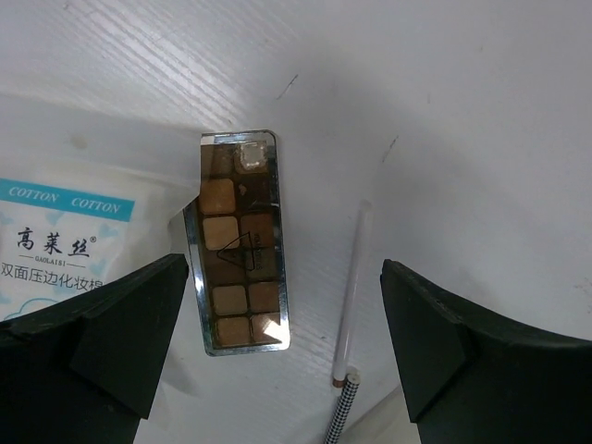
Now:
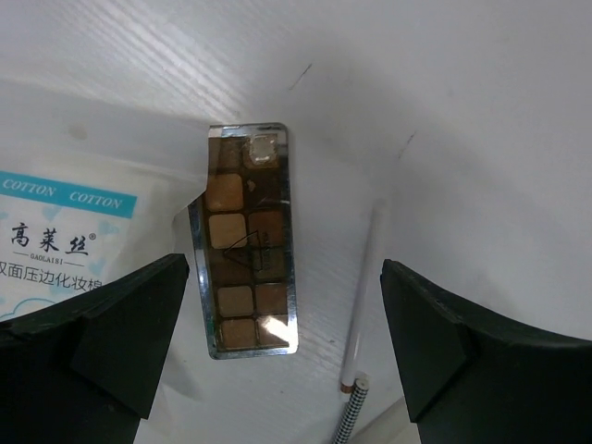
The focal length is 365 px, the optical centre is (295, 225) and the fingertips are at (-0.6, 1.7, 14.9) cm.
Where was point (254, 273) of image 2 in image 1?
[247, 273]
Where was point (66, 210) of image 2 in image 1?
[68, 215]
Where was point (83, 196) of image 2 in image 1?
[84, 202]
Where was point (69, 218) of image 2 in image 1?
[71, 223]
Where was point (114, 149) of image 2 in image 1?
[112, 157]
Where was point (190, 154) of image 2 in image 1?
[183, 161]
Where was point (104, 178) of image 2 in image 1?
[103, 184]
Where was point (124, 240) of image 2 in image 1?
[123, 242]
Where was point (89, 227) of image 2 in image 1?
[90, 230]
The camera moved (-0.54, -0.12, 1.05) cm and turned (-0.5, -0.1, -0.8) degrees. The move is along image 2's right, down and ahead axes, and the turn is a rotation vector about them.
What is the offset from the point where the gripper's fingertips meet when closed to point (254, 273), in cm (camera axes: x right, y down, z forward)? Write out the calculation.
Same point in image 1: (247, 273)
Lens distortion: small
Without the rotation = (247, 273) rotated by (0.5, 0.1, 0.8) degrees = (247, 269)
Shift in x = 247 − 254 = -7 px, too small to triangulate
Depth by eye ≈ 20.3 cm
Right of the camera = (x − centre x) × depth ÷ focal length = (254 − 295) × 20.3 ÷ 365 = -2.3 cm
Down from the camera = (y − centre y) × depth ÷ focal length = (273 − 225) × 20.3 ÷ 365 = 2.7 cm
Offset = (right, down, depth) − fingertips = (-2.3, 2.7, 20.3) − (-0.6, 1.7, 14.9) = (-1.7, 1.0, 5.4) cm
Between the fingers? no
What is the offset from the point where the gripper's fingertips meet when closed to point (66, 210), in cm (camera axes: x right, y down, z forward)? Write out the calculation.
Same point in image 1: (68, 215)
Lens distortion: small
Without the rotation = (68, 215) rotated by (0.5, 0.1, 0.8) degrees = (69, 209)
Shift in x = 69 − 66 = 3 px, too small to triangulate
Depth by eye ≈ 15.2 cm
Right of the camera ≈ -9.7 cm
Down from the camera ≈ -0.6 cm
Offset = (right, down, depth) − fingertips = (-9.7, -0.6, 15.2) − (-0.6, 1.7, 14.9) = (-9.1, -2.3, 0.3) cm
Between the fingers? no
